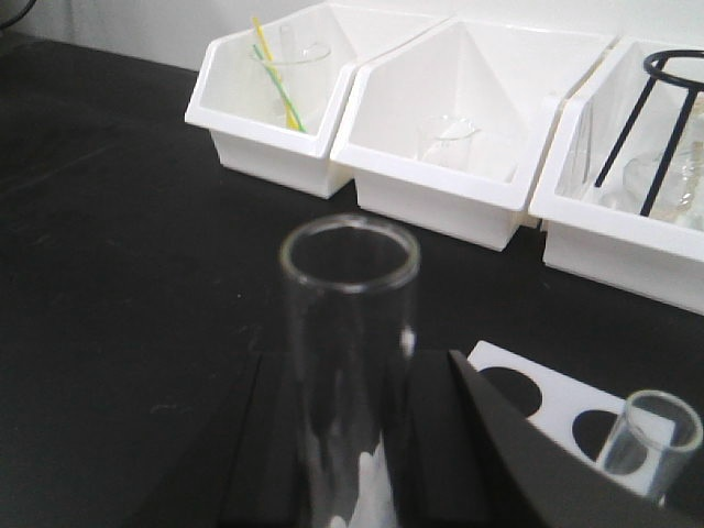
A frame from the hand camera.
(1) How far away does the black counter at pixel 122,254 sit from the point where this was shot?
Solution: Roughly 0.423 meters.
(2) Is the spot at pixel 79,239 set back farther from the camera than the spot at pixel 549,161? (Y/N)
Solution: Y.
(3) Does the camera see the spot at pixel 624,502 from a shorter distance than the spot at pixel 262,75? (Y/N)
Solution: Y.
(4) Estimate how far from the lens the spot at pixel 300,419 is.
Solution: Roughly 0.087 meters.
